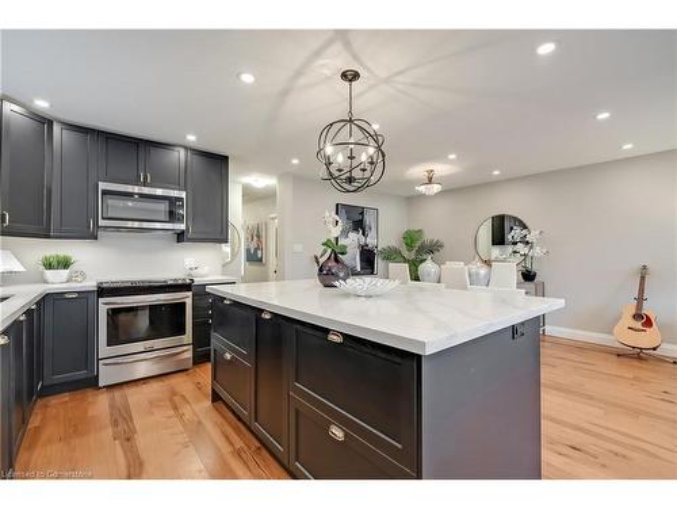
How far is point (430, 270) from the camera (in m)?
4.062
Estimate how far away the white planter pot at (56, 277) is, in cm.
289.5
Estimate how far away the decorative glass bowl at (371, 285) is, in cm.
187.5
